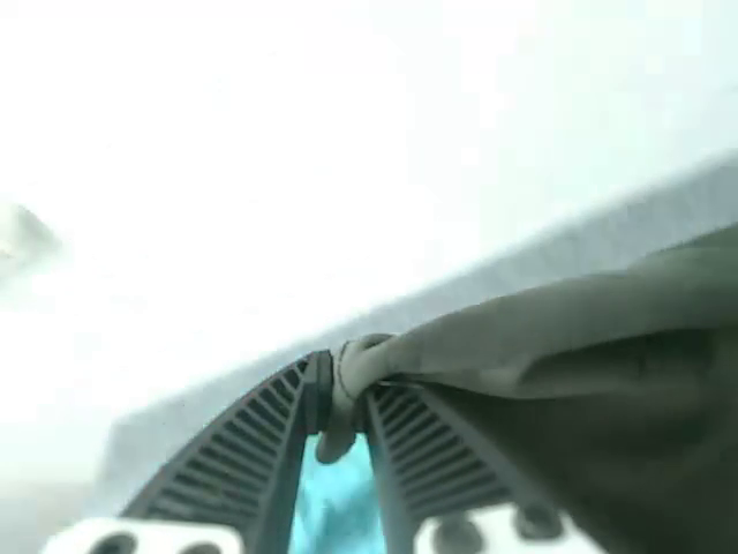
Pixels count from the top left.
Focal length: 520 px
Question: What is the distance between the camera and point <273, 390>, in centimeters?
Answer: roughly 11.5 centimeters

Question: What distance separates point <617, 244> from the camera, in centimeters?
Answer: roughly 42.3 centimeters

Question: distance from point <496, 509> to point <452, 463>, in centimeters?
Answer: roughly 1.3 centimeters

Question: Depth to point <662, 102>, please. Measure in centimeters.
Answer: roughly 42.5 centimeters

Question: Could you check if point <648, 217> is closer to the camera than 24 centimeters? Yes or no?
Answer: no

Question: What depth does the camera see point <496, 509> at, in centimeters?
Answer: roughly 8.0 centimeters

